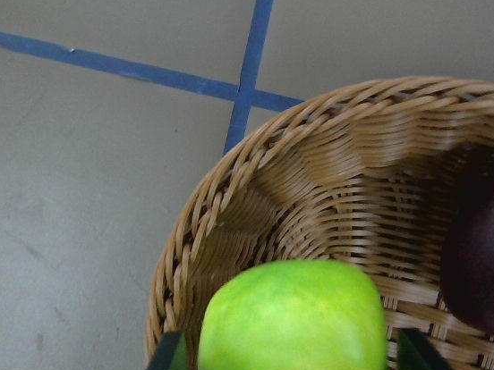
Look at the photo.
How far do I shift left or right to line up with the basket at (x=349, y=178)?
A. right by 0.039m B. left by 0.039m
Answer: A
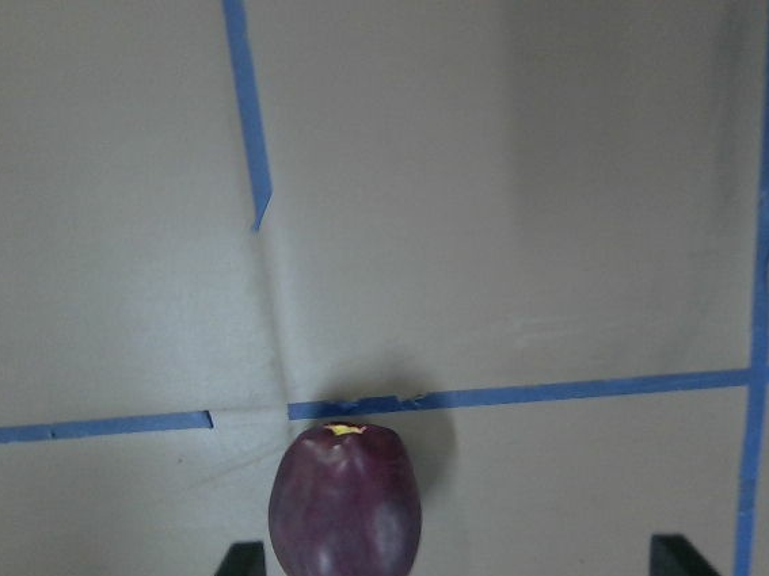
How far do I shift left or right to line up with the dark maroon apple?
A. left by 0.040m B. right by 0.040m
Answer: A
